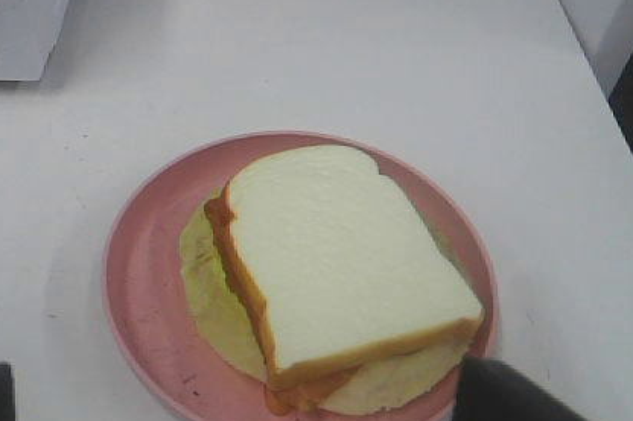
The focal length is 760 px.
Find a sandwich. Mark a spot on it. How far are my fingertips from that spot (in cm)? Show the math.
Where the fingertips would meet: at (235, 416), depth ≈ 12.0 cm
Sandwich: at (323, 289), depth ≈ 36.8 cm
Forward = object depth - fingertip depth = 36.8 - 12.0 = 24.8 cm
Right of the fingertips ≈ 4.3 cm
Down from the fingertips ≈ 0.3 cm
Total distance = √(forward² + right² + down²) = √(24.8² + 4.3² + 0.3²) = 25.2 cm
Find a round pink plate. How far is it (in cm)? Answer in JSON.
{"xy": [175, 362], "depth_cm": 39.2}
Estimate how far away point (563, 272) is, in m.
0.445
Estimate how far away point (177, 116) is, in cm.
52.3
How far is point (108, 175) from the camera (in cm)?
48.6
